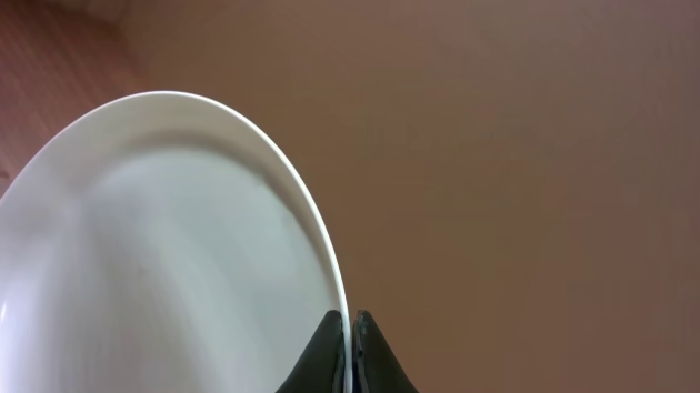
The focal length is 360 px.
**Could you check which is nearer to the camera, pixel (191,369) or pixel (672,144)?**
pixel (191,369)

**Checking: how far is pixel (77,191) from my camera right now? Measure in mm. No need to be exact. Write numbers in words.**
one hundred fifty-seven millimetres

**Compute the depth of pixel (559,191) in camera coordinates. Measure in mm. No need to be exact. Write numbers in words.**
three hundred forty-one millimetres

